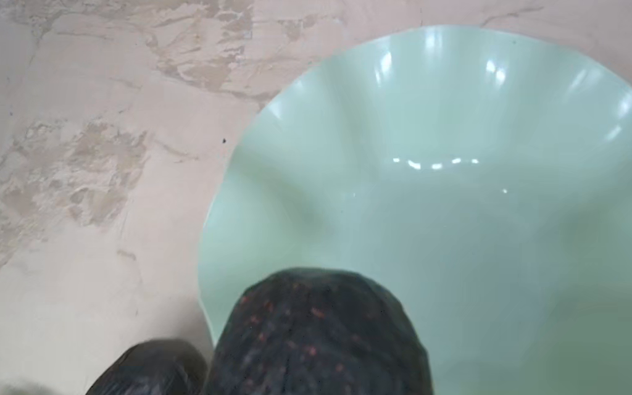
<question>Find the depth of the point at column 282, row 27.</question>
<answer>350 millimetres.</answer>
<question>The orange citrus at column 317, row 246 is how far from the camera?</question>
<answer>The camera can't see the orange citrus from here.</answer>
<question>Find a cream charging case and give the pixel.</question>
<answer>This image doesn't seem to have a cream charging case in it.</answer>
<question>Along the viewing direction, how far away is the fruit bowl at column 530, row 206?</question>
<answer>231 millimetres.</answer>
